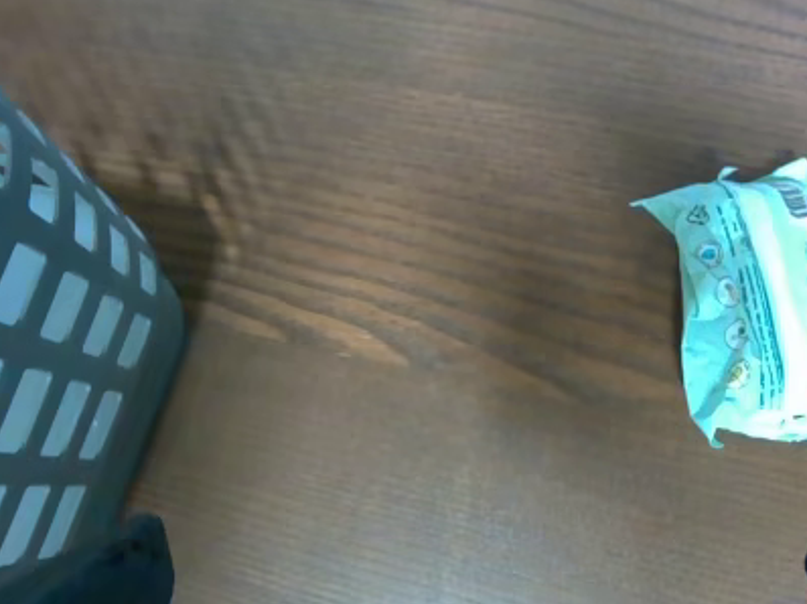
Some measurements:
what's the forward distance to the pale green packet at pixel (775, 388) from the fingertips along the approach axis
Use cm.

14.0 cm

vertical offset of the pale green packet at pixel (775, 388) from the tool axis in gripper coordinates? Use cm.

Down by 5.9 cm

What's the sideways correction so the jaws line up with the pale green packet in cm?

Right by 10.9 cm

